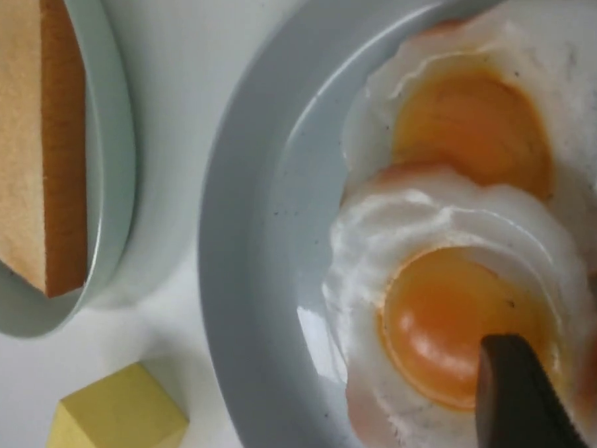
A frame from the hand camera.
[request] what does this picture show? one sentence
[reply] a close-up view from above of fried eggs on a grey plate, next to a pale green dish with a bread-like slice and a yellow block on a white surface.
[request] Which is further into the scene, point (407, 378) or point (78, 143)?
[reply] point (78, 143)
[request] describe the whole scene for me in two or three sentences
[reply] two fried eggs with orange yolks sit partly overlapping on a round grey-blue plate, with a dark gripper finger poking in at the bottom right. to the left there's a pale green bowl holding what looks like a slice of bread, and a small yellow block sits below it. everything is on a white surface.
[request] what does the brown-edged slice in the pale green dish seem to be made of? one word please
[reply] bread
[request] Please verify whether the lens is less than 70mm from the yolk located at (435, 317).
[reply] no
